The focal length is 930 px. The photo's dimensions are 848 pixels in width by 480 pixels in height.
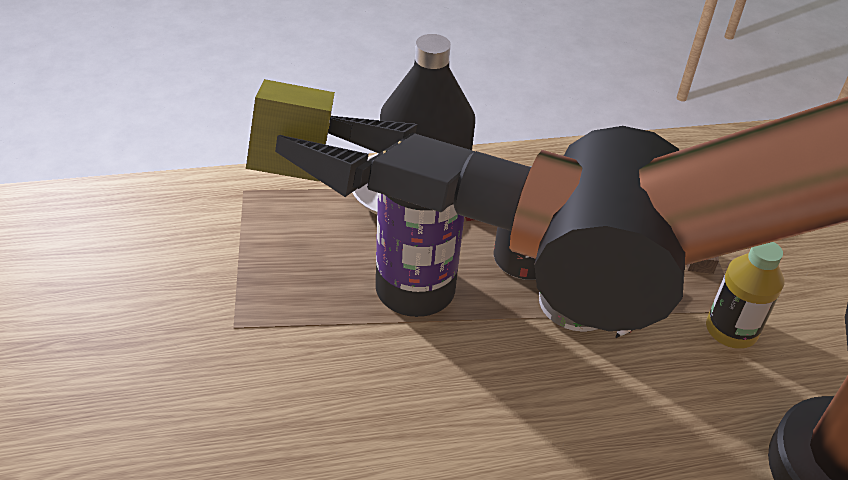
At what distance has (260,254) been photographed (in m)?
1.04

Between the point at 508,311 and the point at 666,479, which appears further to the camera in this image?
the point at 508,311

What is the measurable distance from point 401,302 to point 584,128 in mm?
1547

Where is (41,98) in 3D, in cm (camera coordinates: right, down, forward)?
(-97.7, -36.1, 238.1)

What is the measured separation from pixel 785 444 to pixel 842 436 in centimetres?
6.3

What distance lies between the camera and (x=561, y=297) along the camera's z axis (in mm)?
681

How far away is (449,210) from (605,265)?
26.8 centimetres

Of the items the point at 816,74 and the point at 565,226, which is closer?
the point at 565,226

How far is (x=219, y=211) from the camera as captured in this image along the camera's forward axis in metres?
1.09

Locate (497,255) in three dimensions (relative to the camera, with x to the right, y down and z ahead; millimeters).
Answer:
(82, 17, 1038)

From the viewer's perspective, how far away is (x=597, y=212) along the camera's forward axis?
0.64 m

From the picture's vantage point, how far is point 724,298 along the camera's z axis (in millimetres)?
957

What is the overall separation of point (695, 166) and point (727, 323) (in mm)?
377

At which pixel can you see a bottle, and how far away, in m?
(746,297), 0.932 m

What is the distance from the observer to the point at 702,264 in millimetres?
1051

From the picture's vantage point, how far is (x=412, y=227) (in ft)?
2.94

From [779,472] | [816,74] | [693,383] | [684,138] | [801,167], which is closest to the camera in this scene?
[801,167]

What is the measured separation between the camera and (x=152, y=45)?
2.57 meters
